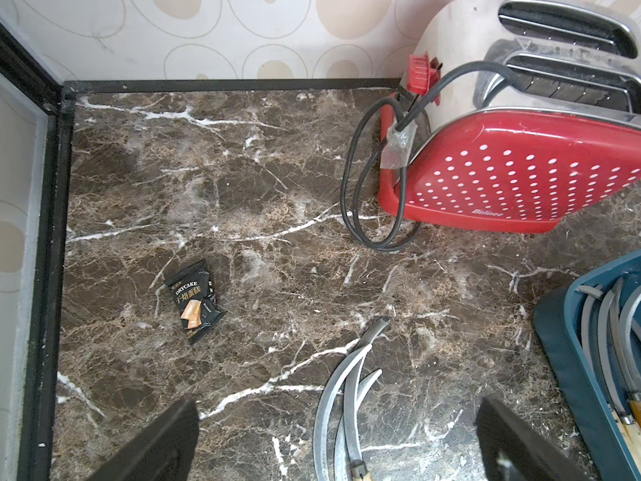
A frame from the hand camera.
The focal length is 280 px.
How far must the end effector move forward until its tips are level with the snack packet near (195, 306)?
To be level with the snack packet near (195, 306), the gripper must still advance 20.4 centimetres.

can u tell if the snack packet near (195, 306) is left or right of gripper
With respect to the fingers, the snack packet near (195, 306) is located on the left.

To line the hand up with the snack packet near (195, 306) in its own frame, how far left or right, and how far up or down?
To center the snack packet near (195, 306) on the tool axis, the gripper moves 16.5 centimetres left and 11.0 centimetres down.

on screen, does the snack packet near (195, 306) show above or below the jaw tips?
In the photo, the snack packet near (195, 306) is above the jaw tips.

